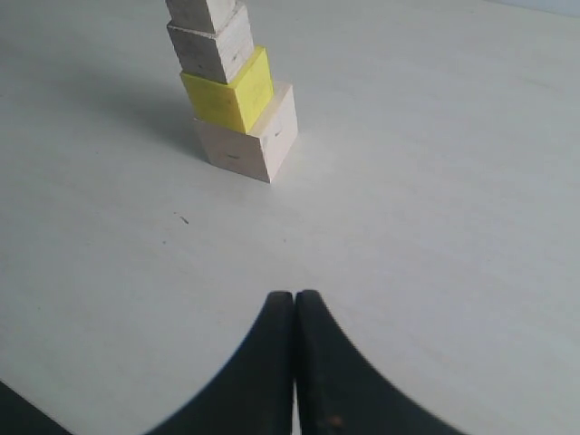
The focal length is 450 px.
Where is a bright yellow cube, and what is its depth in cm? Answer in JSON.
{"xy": [232, 106], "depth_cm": 41.9}
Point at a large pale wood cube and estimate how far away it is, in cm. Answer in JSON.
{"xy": [255, 154], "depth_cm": 47.4}
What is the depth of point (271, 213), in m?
0.491
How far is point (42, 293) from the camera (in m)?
0.472
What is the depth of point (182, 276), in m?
0.462
